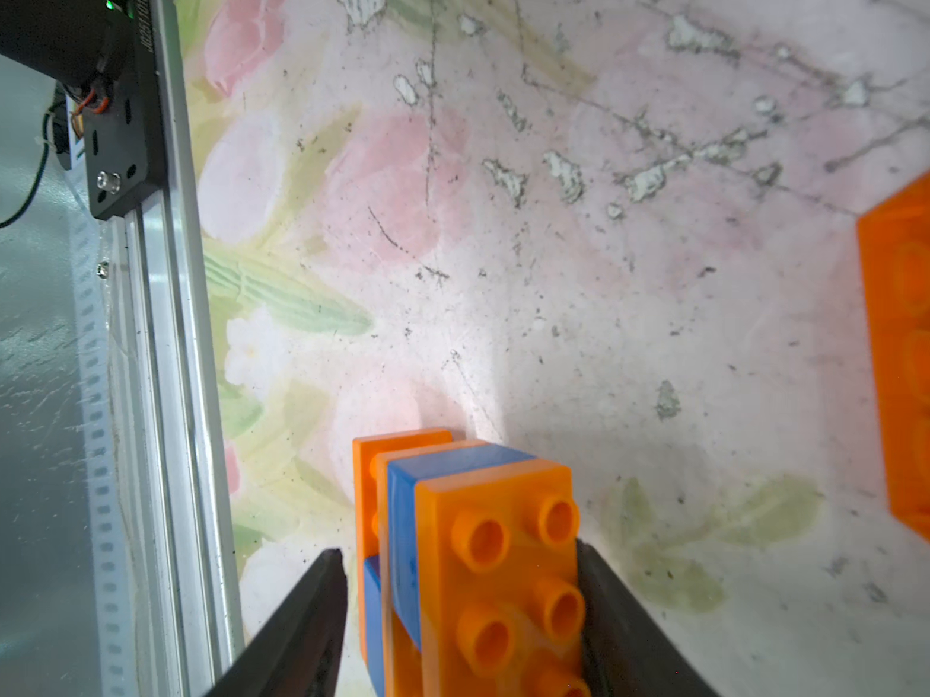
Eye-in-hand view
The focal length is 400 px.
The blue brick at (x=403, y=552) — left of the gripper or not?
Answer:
Yes
